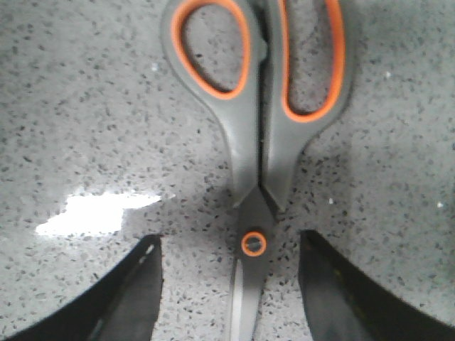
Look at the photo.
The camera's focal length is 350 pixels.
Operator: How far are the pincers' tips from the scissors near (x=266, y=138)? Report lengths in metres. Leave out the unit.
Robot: 0.053
